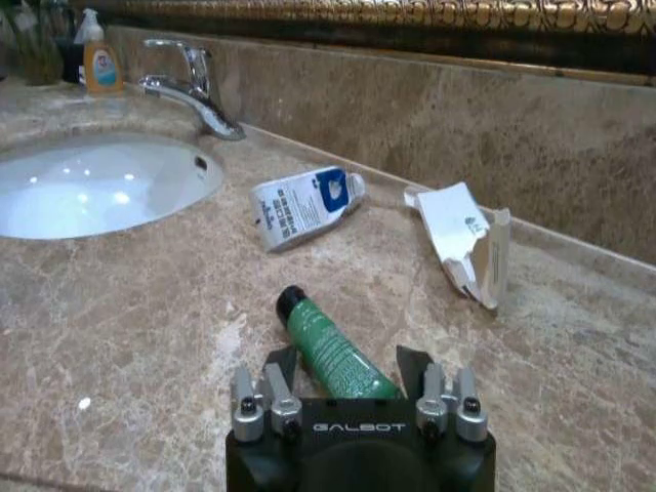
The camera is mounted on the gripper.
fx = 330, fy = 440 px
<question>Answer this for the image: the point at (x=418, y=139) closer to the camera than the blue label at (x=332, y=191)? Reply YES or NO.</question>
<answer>NO</answer>
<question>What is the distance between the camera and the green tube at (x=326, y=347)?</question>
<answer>Close to 0.213 m.</answer>
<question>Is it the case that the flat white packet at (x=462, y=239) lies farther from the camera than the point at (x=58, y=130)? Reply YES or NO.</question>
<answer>NO</answer>
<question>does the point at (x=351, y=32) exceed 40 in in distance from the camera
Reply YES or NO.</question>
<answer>NO</answer>
